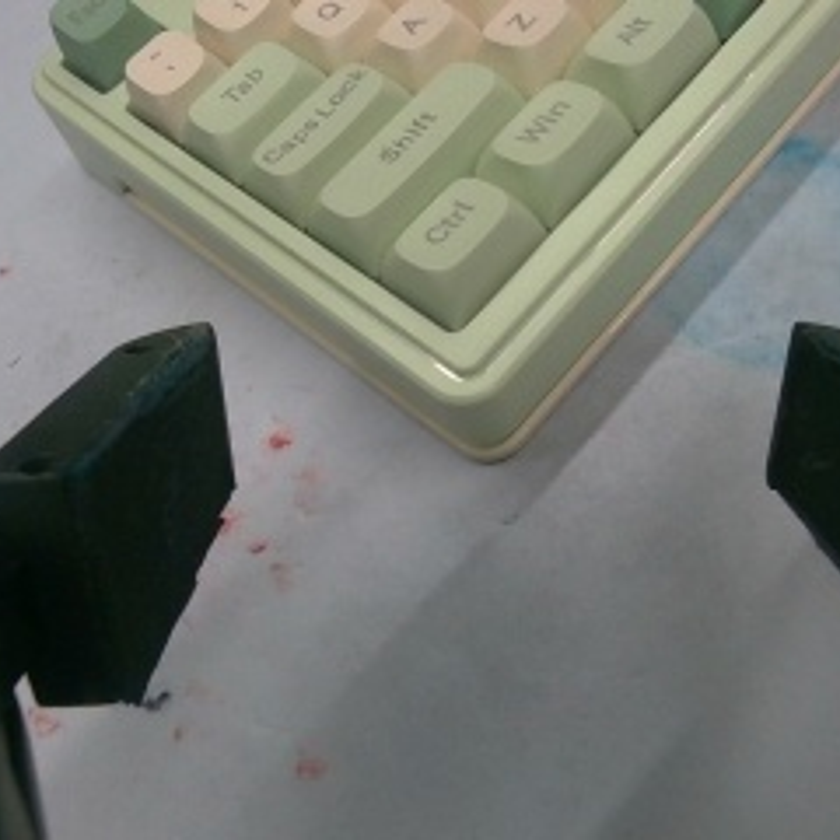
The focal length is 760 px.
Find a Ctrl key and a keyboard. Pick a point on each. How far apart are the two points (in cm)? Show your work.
Ctrl key: pixel (474, 236), depth: about 11.6 cm
Keyboard: pixel (449, 166), depth: about 12.7 cm
Offset in the image plane: about 1.5 cm
Depth offset = 12.7 - 11.6 = 1.1 cm
Straight-line distance = sqrt(offset in the image plane^2 + depth offset^2) = sqrt(1.5^2 + 1.1^2) = 1.9 cm
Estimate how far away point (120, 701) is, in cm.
7.6
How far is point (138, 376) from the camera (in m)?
0.087
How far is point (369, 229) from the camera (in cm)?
12.3
